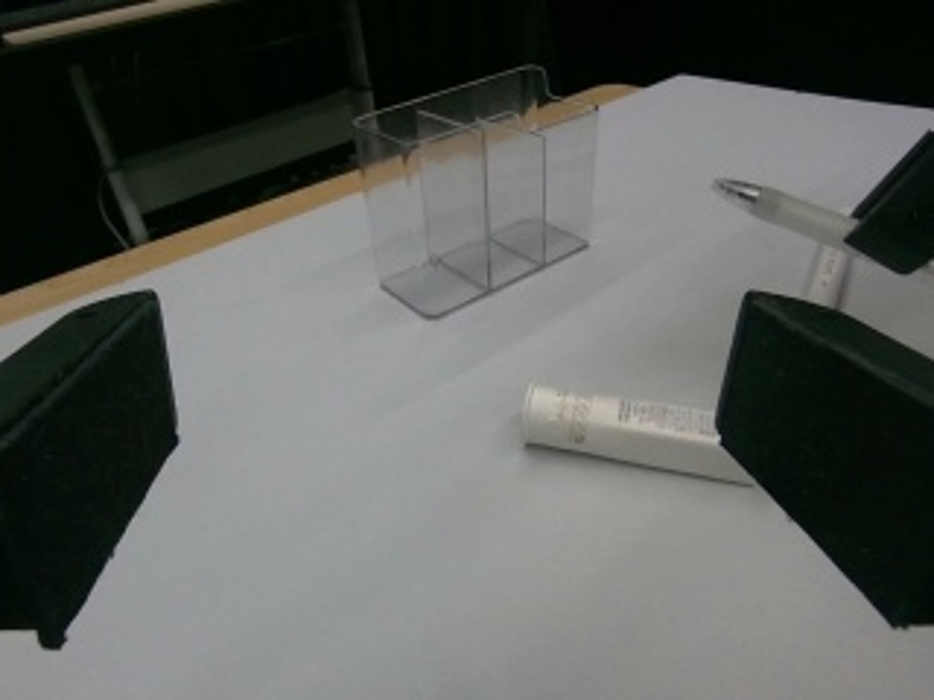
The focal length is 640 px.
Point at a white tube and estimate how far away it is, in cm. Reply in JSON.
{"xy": [631, 430], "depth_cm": 24.3}
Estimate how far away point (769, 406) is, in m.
0.08
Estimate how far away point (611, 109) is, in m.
0.62
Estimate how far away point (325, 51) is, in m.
2.10
